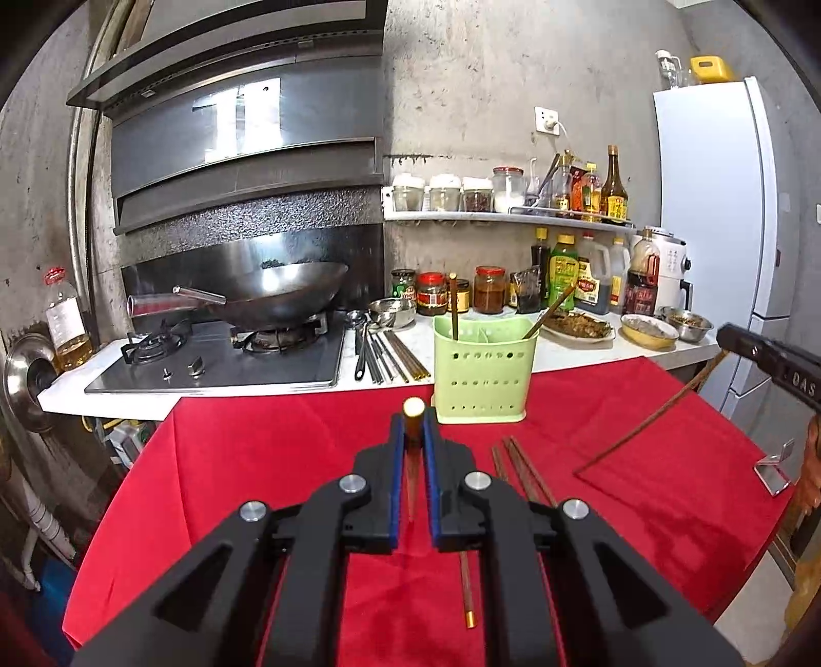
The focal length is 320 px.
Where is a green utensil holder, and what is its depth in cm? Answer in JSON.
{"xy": [483, 371], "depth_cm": 40.9}
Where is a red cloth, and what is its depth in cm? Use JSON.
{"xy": [232, 448], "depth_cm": 38.2}
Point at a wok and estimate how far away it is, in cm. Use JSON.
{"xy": [275, 297], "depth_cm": 53.1}
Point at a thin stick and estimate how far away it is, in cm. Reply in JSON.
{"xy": [468, 610], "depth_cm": 19.3}
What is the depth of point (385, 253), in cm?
87.7
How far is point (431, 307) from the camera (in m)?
0.875
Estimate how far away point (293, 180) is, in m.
0.725
